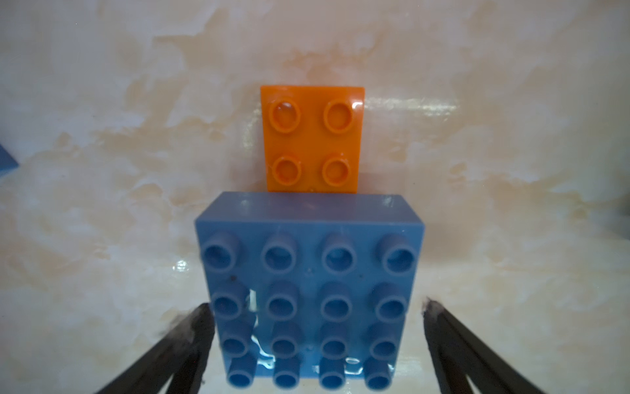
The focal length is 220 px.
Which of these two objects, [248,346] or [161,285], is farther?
[161,285]

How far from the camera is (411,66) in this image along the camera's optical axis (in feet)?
0.27

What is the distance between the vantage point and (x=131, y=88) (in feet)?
0.28

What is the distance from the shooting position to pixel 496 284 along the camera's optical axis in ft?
0.38

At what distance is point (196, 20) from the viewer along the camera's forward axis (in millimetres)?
78

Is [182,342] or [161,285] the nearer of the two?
[182,342]

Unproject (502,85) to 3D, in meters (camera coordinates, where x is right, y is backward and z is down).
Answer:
(0.072, -0.084, -0.039)

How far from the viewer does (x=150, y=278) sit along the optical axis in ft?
0.38

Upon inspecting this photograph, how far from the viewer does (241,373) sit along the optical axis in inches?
3.32

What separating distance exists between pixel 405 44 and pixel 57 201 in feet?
0.53

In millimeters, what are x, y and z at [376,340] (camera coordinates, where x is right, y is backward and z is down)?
(22, -78, 49)

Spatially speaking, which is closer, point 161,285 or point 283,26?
point 283,26

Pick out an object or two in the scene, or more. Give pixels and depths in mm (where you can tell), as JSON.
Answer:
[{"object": "blue block", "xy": [310, 293]}, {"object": "orange brick", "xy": [312, 140], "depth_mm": 76}]

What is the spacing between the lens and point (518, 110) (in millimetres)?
87

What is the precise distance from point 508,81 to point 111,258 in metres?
0.19

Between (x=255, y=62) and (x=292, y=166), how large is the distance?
39 mm

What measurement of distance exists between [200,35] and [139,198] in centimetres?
7.1

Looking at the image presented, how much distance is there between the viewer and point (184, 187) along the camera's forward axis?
3.89 inches
